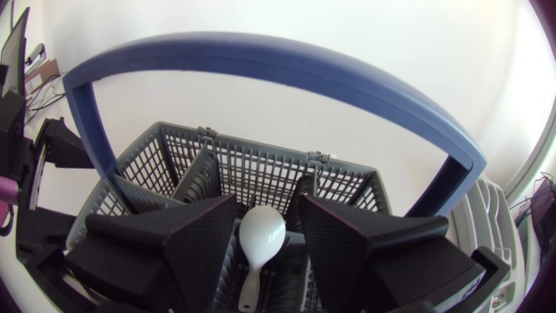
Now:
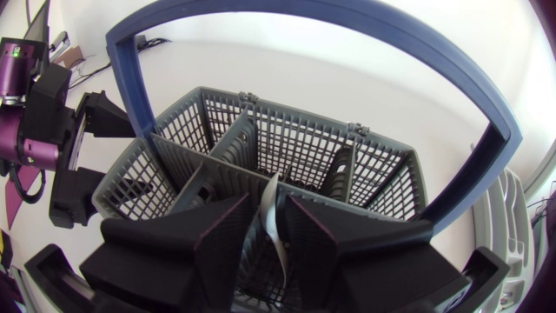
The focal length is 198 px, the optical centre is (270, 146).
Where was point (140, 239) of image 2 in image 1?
on the gripper
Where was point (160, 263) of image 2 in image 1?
on the gripper
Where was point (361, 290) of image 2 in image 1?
on the gripper
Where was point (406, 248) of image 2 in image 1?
on the gripper
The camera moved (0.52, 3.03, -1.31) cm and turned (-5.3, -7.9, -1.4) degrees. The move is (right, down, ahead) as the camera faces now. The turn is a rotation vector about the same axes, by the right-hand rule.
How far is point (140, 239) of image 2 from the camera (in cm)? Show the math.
Same point in image 1: it moves with the camera, so can't triangulate
Estimated depth ≈ 3.7 cm
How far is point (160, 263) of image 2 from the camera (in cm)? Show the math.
Same point in image 1: it moves with the camera, so can't triangulate
Estimated depth ≈ 3.7 cm
